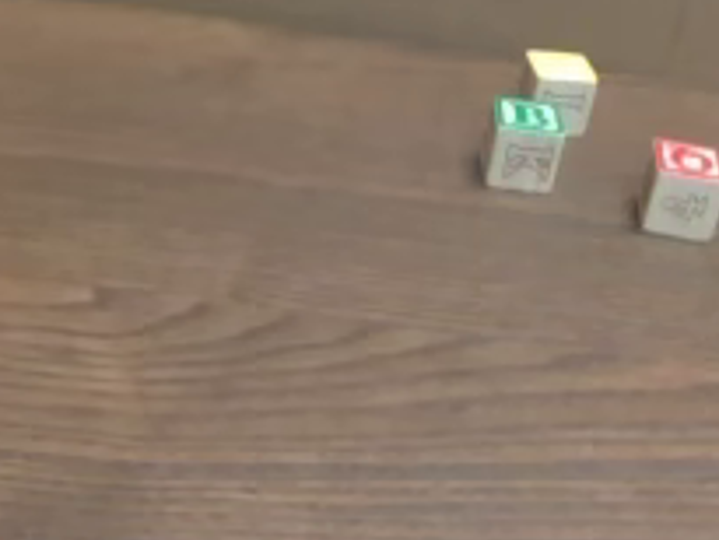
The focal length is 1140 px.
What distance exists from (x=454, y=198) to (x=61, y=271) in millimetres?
169

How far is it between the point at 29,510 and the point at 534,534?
142 mm

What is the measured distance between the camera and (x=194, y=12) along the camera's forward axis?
0.622 m

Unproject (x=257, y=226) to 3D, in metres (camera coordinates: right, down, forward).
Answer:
(-0.040, -0.018, 0.447)

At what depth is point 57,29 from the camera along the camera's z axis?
1.871ft

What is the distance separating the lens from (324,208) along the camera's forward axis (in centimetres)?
46.3

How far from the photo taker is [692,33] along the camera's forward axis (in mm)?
610

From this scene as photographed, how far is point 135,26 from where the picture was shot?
0.586 m

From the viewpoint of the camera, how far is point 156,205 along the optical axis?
1.475 ft

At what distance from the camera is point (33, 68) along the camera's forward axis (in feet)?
1.751

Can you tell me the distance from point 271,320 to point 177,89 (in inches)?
6.97

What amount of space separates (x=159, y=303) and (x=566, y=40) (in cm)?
31.6

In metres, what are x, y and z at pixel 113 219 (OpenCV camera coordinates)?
(-0.094, -0.020, 0.436)

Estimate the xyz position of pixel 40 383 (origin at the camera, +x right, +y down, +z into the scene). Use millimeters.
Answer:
(-99, 35, 357)

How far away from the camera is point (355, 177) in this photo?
0.489 metres

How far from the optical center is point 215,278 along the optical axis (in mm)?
414

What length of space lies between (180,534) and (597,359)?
0.540 feet
